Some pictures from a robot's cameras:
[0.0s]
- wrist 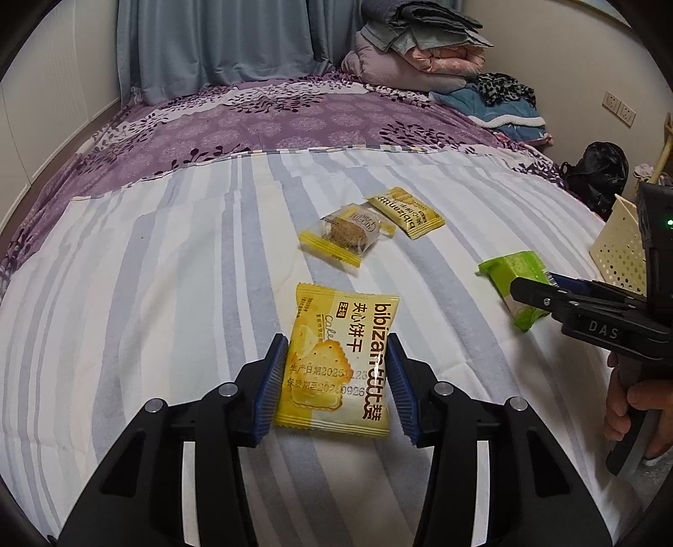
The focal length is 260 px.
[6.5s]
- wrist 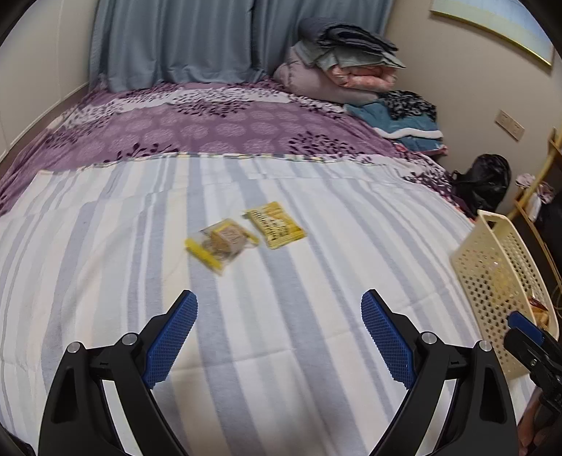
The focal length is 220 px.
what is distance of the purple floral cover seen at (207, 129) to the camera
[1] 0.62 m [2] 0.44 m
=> 1
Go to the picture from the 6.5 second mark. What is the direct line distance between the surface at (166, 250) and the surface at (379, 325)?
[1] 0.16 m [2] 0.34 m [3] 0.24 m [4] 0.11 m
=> 3
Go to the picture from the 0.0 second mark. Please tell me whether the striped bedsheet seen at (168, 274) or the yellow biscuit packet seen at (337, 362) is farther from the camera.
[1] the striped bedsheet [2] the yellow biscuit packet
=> 1
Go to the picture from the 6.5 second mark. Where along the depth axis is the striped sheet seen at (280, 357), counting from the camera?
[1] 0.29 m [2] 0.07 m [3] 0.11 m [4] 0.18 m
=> 4
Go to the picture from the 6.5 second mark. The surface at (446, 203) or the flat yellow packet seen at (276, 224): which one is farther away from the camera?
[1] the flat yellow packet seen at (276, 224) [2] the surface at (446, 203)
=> 2
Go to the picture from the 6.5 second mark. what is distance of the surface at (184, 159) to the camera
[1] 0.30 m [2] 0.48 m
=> 2
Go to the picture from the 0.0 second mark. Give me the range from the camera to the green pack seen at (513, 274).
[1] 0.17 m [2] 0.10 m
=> 1
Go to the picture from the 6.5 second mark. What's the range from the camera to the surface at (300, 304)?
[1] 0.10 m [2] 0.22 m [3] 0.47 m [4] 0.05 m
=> 2
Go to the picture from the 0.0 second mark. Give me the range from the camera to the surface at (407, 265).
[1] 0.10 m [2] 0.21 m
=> 2
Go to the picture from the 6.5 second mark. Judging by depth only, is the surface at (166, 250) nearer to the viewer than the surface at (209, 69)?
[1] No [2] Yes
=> 2
